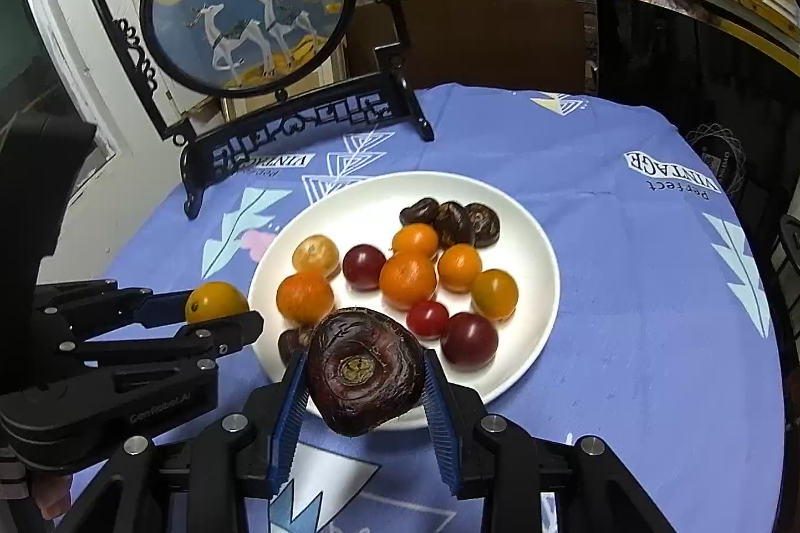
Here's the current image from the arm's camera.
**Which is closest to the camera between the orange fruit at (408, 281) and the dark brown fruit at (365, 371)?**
The dark brown fruit

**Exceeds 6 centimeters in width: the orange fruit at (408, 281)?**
Nope

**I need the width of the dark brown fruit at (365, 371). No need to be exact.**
About 4 centimeters

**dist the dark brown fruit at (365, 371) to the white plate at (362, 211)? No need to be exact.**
About 26 centimeters

